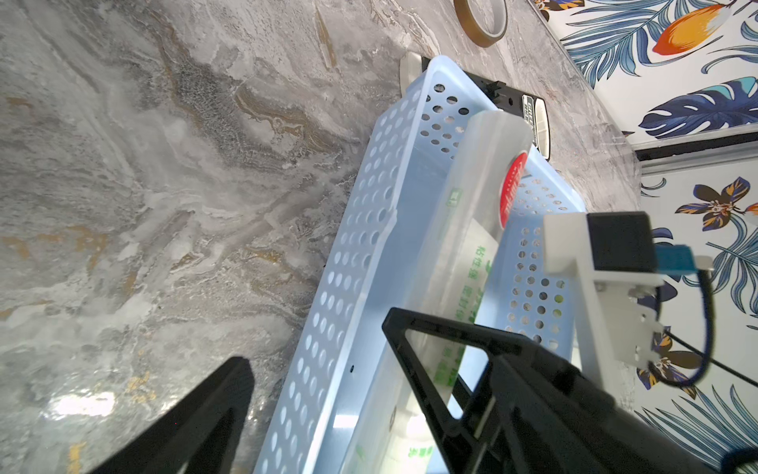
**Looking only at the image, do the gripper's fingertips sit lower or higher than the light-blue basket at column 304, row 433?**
higher

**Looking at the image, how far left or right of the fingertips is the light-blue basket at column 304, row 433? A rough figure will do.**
37 millimeters to the left

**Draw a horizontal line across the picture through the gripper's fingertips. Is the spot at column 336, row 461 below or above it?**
below

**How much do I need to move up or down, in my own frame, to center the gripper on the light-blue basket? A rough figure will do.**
68 millimeters down

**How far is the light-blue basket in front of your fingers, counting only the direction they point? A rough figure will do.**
17 millimeters

